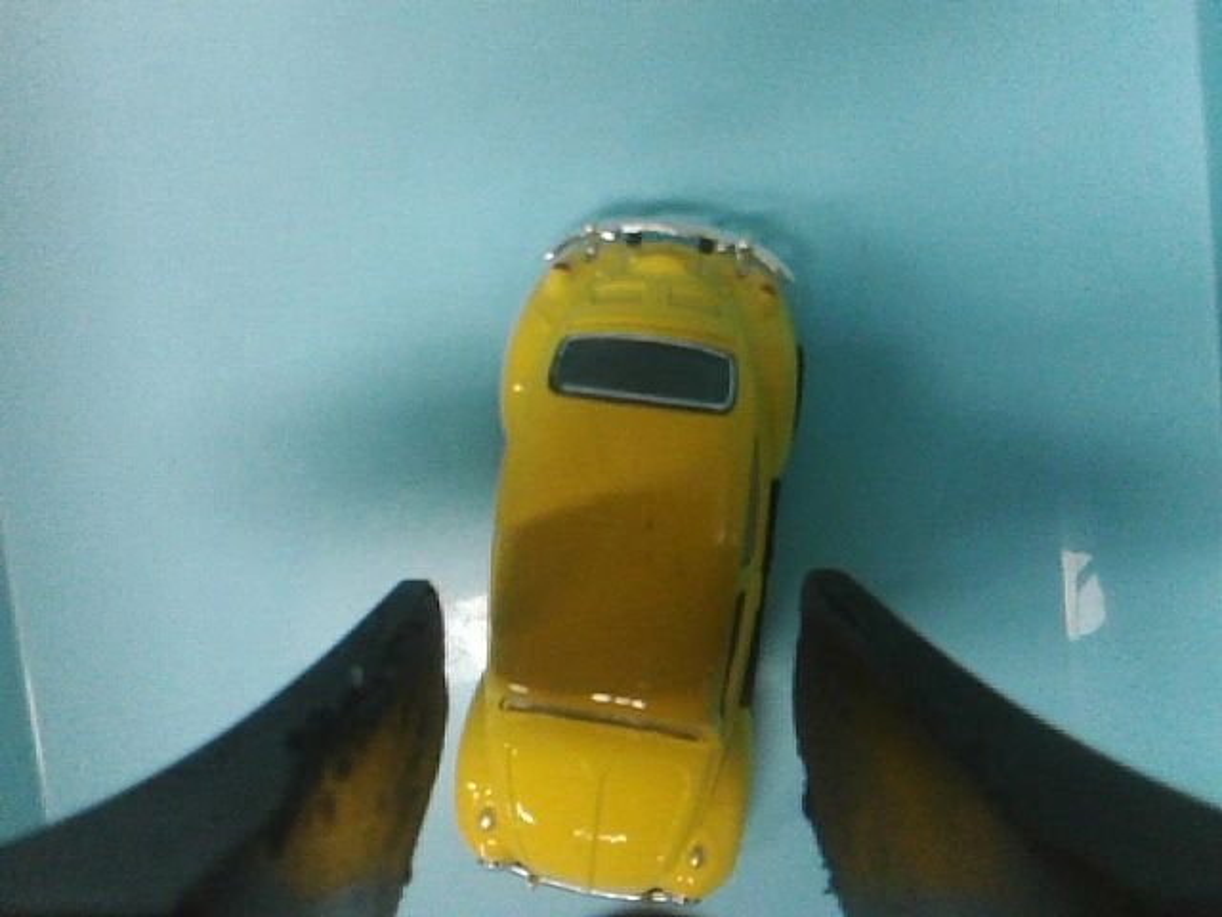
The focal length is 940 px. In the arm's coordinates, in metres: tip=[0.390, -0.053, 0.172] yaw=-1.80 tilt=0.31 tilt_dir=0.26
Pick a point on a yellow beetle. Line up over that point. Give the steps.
Yellow beetle: pixel (642, 648)
Going straight down, the gripper lands at: (620, 655)
Offset right in the image ~ 0.003 m
Offset up in the image ~ 0.002 m
Image right, in the arm's axes = (cos(yaw), sin(yaw)) = (cos(-1.80), sin(-1.80)) = (-0.227, -0.974)
Image up, in the arm's axes = (-sin(yaw), cos(yaw)) = (0.974, -0.227)
Move = offset right * image right + offset up * image up = 0.003 * (-0.227, -0.974) + 0.002 * (0.974, -0.227) = (0.001, -0.003) m
Target = tip + move = (0.390, -0.053) + (0.001, -0.003) = (0.391, -0.056) m
Distance to move = sqrt(0.001**2 + (-0.003)**2) = 0.003 m
Lined up before moving (within 0.02 m)? 0.003 < 0.02, so yes
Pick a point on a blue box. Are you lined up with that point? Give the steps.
Blue box: pixel (230, 289)
Going straight down, the gripper lands at: (620, 655)
Offset right in the image ~ -0.077 m
Offset up in the image ~ 0.049 m
Image right, in the arm's axes = (cos(yaw), sin(yaw)) = (cos(-1.80), sin(-1.80)) = (-0.227, -0.974)
Image up, in the arm's axes = (-sin(yaw), cos(yaw)) = (0.974, -0.227)
Move = offset right * image right + offset up * image up = -0.077 * (-0.227, -0.974) + 0.049 * (0.974, -0.227) = (0.065, 0.064) m
Target = tip + move = (0.390, -0.053) + (0.065, 0.064) = (0.455, 0.011) m
Distance to move = sqrt(0.065**2 + 0.064**2) = 0.091 m
Lined up (within 0.02 m)? 0.091 >= 0.02, so no
